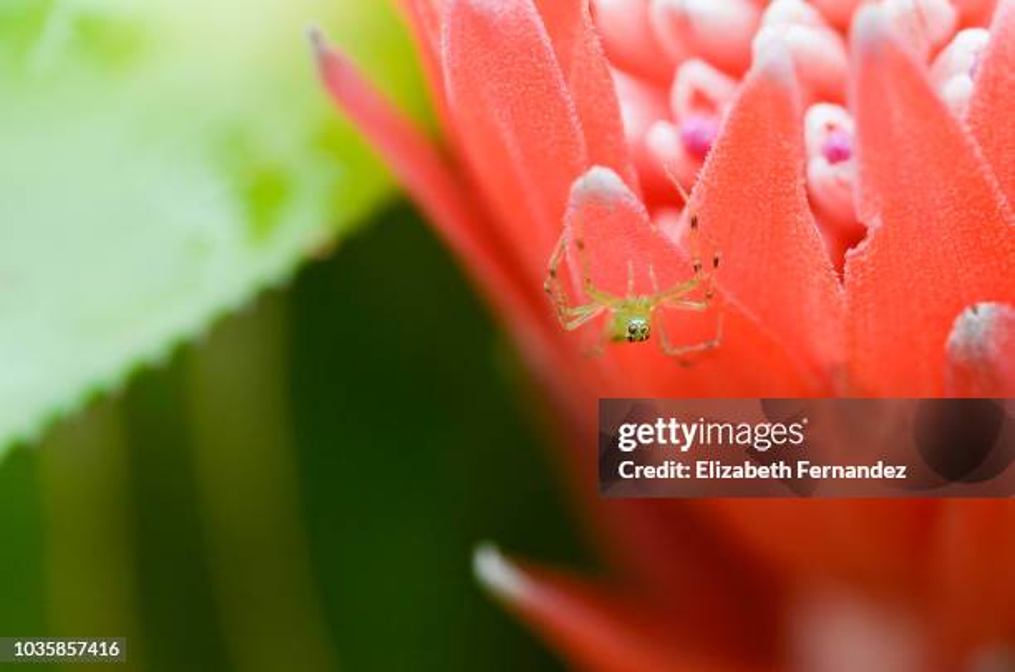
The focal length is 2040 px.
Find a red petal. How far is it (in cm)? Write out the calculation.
Pixel: (916, 223)
Opposite edges: (879, 10), (926, 392)
Apparent size = √((926 − 879)² + (392 − 10)²) = 385 px
Real size ≈ 2.5 cm
Distance = focal length × real size ÷ apparent size = 2040 × 2.5 ÷ 385 = 13.2 cm
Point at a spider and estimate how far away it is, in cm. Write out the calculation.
Pixel: (634, 304)
Opposite edges: (546, 292), (710, 299)
Apparent size = √((710 − 546)² + (299 − 292)²) = 164 px
Real size ≈ 1.2 cm
Distance = focal length × real size ÷ apparent size = 2040 × 1.2 ÷ 164 = 14.9 cm
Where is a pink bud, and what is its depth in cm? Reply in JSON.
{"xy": [831, 165], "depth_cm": 13.7}
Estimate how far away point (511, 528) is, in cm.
19.8
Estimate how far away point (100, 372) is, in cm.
15.1
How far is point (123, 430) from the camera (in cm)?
18.7
